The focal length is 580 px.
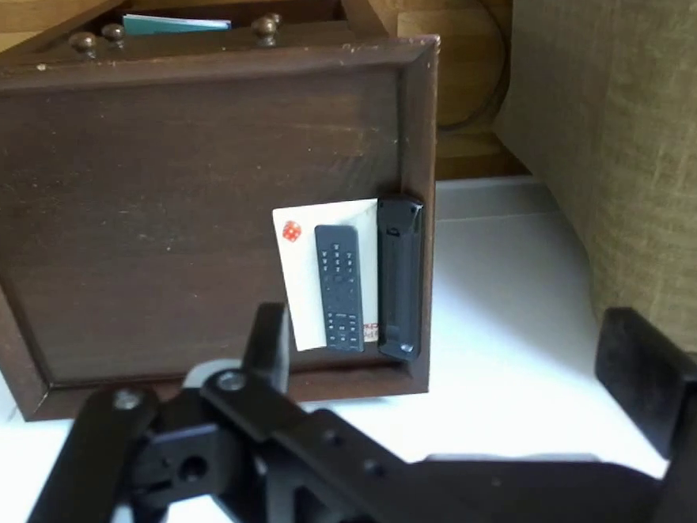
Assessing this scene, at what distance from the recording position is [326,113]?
1.831ft

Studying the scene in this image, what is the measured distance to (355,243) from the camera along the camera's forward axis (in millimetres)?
595

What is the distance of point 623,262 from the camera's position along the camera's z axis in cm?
69.3

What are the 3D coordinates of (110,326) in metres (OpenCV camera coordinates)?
(-0.282, 0.077, 0.680)

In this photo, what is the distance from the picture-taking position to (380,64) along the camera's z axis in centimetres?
52.7

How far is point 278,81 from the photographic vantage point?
540mm

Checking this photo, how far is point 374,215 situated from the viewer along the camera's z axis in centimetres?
61.0

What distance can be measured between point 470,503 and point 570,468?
0.083 feet

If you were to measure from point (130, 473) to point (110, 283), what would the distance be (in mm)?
605

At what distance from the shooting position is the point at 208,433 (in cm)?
11.2

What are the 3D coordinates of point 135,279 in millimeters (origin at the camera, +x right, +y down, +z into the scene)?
(-240, 20, 648)

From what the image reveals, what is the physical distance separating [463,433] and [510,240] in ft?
1.507

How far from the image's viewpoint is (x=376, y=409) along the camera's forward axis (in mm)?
744

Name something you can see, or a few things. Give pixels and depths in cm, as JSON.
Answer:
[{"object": "dark wooden cabinet", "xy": [120, 230], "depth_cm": 61.4}, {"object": "dark remote", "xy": [339, 284], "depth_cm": 62.6}, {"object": "black bar-shaped case", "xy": [399, 278], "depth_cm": 61.8}]

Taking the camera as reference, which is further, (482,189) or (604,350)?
(482,189)

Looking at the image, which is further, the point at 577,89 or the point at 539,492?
the point at 577,89

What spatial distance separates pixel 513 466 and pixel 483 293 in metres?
0.860

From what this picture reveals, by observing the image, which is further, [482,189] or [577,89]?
[482,189]
